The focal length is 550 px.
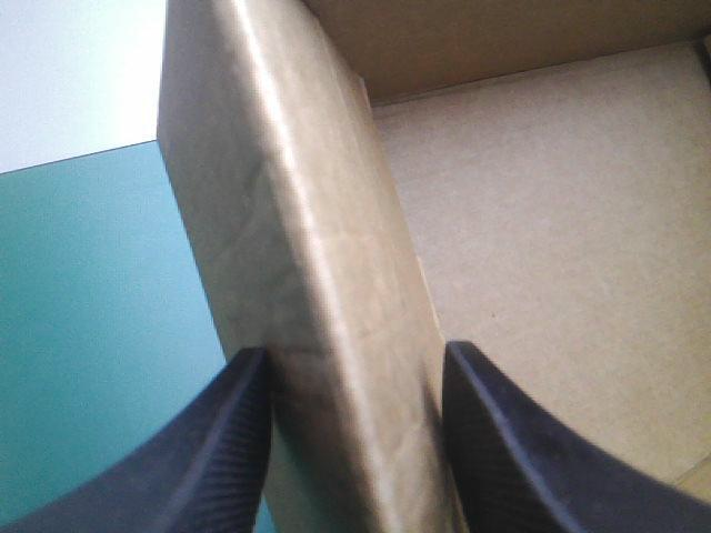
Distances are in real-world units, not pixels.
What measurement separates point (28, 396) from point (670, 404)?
1.295 feet

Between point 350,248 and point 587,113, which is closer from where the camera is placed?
point 350,248

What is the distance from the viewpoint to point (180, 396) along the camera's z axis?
402 millimetres

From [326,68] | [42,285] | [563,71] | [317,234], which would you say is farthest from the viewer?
[42,285]

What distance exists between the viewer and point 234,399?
93 millimetres

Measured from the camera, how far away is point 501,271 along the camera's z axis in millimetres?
210

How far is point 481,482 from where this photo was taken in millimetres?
91

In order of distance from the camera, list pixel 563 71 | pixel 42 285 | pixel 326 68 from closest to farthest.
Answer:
pixel 326 68 < pixel 563 71 < pixel 42 285

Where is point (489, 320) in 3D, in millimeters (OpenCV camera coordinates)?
(51, 30, 204)

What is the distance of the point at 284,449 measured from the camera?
0.418ft

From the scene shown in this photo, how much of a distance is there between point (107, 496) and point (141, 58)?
1.954 ft

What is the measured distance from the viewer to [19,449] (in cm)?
37.1

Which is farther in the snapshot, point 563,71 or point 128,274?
point 128,274

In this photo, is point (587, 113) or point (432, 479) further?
point (587, 113)

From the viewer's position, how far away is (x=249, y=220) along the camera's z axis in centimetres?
10.9

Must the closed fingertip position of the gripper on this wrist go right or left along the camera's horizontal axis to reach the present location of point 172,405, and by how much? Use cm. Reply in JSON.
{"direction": "left", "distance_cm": 13.0}

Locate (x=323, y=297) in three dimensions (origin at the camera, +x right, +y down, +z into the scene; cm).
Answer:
(-0.5, 0.9, 8.9)

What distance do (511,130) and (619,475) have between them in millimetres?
177

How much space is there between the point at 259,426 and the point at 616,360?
0.173 metres

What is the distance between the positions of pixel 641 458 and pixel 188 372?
0.306m

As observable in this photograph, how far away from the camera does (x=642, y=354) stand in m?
0.231

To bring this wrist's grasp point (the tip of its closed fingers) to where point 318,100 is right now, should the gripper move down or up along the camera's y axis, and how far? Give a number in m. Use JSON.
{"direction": "up", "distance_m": 0.060}

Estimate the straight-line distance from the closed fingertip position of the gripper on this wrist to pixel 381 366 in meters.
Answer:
0.022

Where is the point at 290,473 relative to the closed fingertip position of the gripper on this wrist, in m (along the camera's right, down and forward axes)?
(-0.016, 0.023, 0.009)

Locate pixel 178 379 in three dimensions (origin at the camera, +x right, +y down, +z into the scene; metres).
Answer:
(-0.128, 0.104, 0.408)

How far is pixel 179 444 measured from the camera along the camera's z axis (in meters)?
0.079

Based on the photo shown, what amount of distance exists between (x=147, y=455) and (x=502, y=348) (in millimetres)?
152
